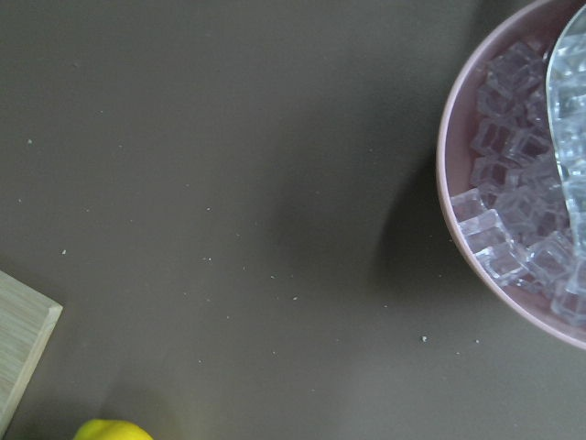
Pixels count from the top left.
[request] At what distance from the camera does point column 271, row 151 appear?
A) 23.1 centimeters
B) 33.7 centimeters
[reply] B) 33.7 centimeters
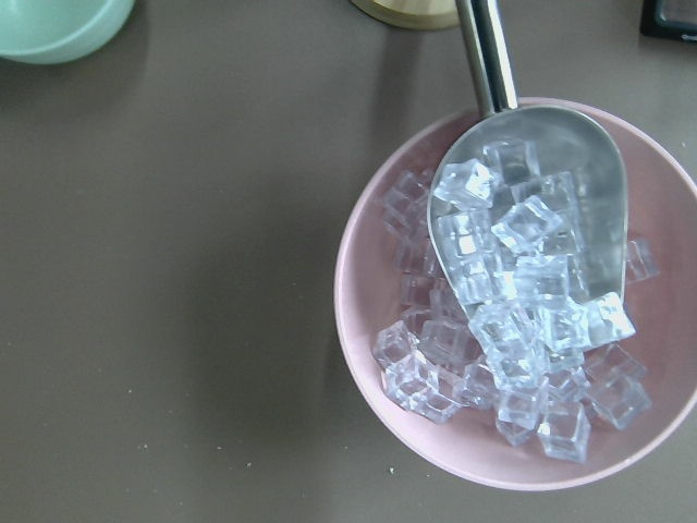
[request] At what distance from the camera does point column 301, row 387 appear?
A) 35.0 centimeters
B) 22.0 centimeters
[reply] A) 35.0 centimeters
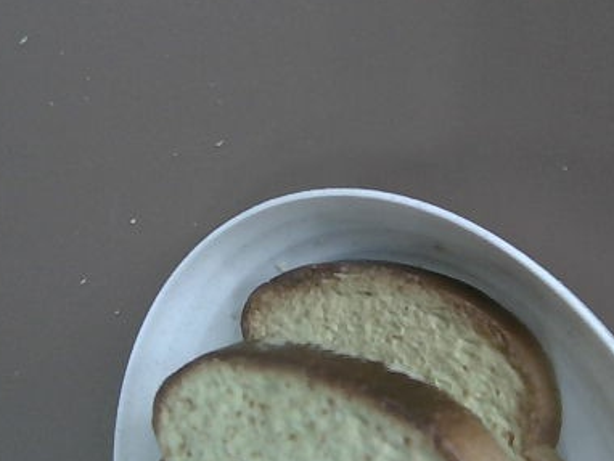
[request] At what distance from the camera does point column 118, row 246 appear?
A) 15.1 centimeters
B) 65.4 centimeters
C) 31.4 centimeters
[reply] C) 31.4 centimeters
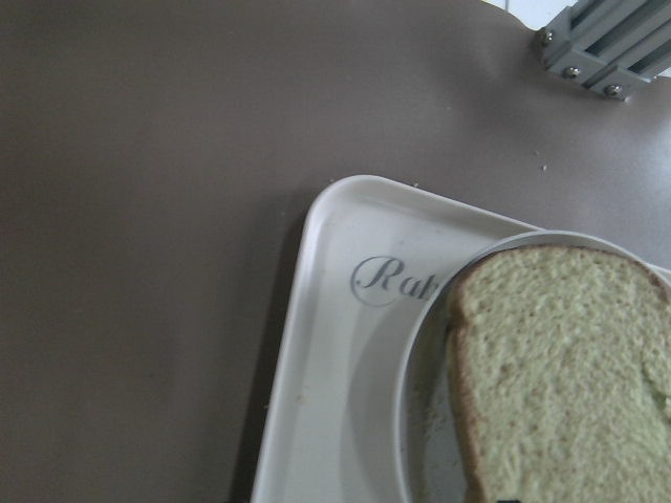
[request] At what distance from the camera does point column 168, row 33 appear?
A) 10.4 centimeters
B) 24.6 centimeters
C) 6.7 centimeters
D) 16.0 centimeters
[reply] B) 24.6 centimeters
